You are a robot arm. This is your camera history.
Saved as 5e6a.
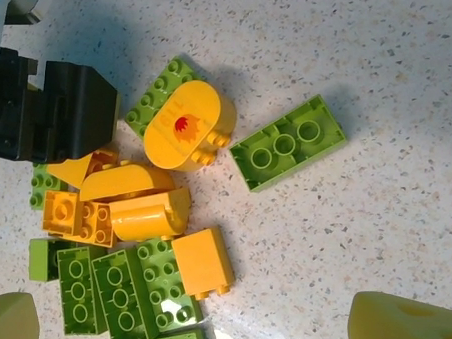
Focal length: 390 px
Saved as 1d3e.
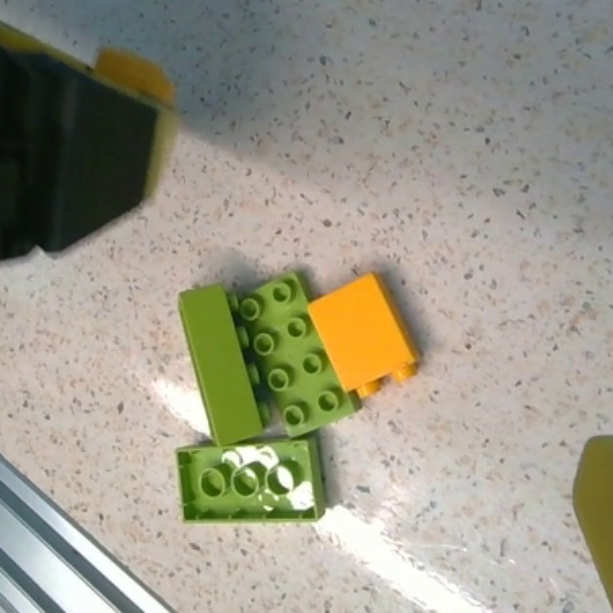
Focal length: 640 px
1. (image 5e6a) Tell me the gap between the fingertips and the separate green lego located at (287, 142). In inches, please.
6.5 in
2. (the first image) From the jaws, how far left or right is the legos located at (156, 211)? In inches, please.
left: 0.8 in
